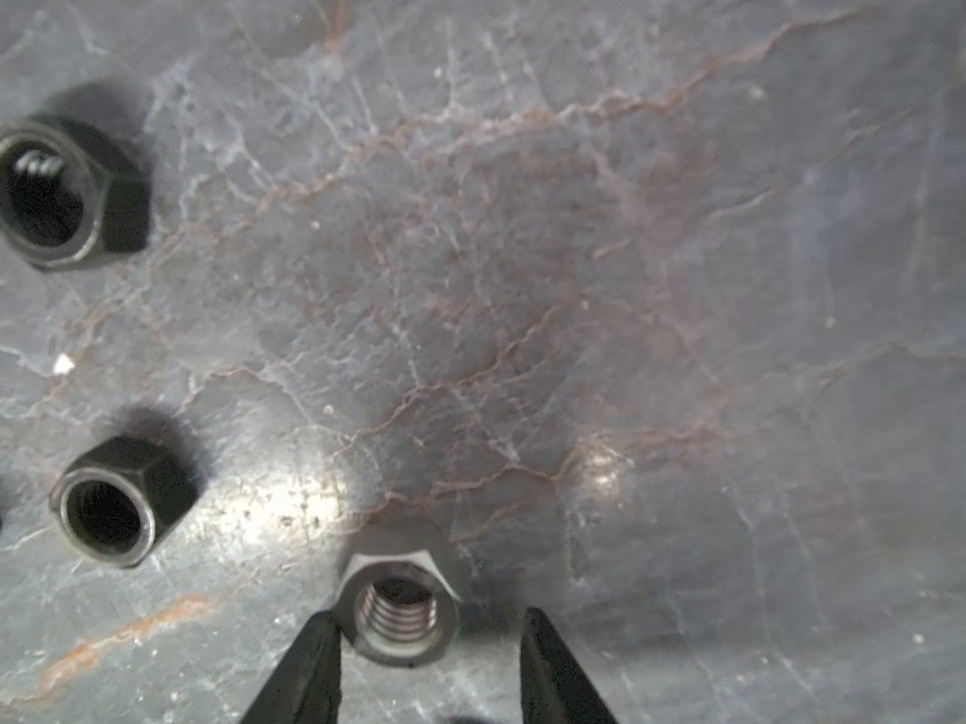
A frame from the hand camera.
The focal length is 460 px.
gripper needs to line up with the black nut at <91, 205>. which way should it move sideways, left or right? left
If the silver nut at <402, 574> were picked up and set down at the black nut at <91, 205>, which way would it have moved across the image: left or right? left
